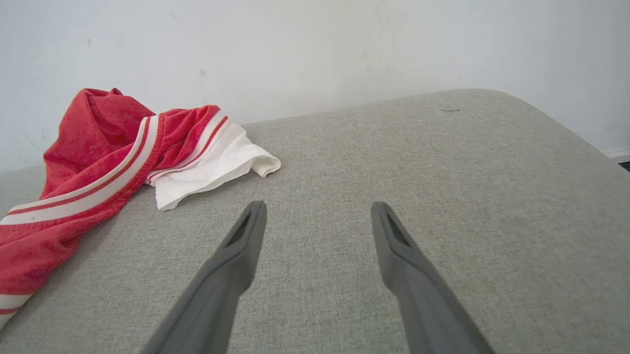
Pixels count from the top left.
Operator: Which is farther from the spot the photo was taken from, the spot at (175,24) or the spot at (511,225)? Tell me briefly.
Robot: The more distant is the spot at (175,24).
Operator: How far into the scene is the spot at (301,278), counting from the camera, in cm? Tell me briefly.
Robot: That's 17 cm.
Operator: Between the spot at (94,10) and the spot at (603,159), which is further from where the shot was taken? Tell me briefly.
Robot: It would be the spot at (94,10).
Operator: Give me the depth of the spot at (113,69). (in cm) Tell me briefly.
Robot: I'd estimate 44 cm.
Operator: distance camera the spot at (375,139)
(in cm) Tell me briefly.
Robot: Maybe 29 cm.
